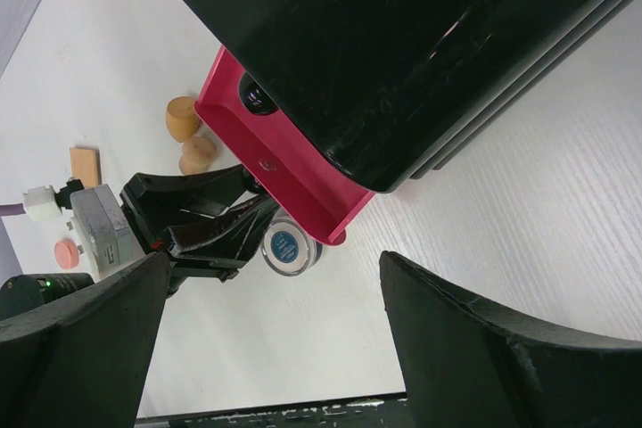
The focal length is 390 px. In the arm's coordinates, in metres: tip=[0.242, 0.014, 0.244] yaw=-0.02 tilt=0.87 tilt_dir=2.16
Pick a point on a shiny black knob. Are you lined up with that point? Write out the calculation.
Shiny black knob: pixel (257, 102)
Where the gripper would land if lowered vertically: (425, 188)
Offset right in the image ≈ -0.061 m
Offset up in the image ≈ 0.066 m
Image right, in the arm's axes = (cos(yaw), sin(yaw)) = (cos(-0.02), sin(-0.02)) = (1.000, -0.020)
Image up, in the arm's axes = (-sin(yaw), cos(yaw)) = (0.020, 1.000)
Move = offset right × image right + offset up × image up = -0.061 × (1.000, -0.020) + 0.066 × (0.020, 1.000) = (-0.060, 0.067) m
Target = tip + move = (0.242, 0.014) + (-0.060, 0.067) = (0.182, 0.081) m
Length of the move = √((-0.060)² + 0.067²) = 0.090 m
Lined up (within 0.02 m)? 0.090 ≥ 0.02, so no
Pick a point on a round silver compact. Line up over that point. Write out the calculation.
Round silver compact: pixel (292, 250)
Where the gripper would land if lowered vertically: (425, 188)
Offset right in the image ≈ -0.124 m
Offset up in the image ≈ -0.072 m
Image right, in the arm's axes = (cos(yaw), sin(yaw)) = (cos(-0.02), sin(-0.02)) = (1.000, -0.020)
Image up, in the arm's axes = (-sin(yaw), cos(yaw)) = (0.020, 1.000)
Move = offset right × image right + offset up × image up = -0.124 × (1.000, -0.020) + (-0.072) × (0.020, 1.000) = (-0.125, -0.070) m
Target = tip + move = (0.242, 0.014) + (-0.125, -0.070) = (0.117, -0.056) m
Length of the move = √((-0.125)² + (-0.070)²) = 0.143 m
Lined up already (within 0.02 m)? 0.143 ≥ 0.02, so no
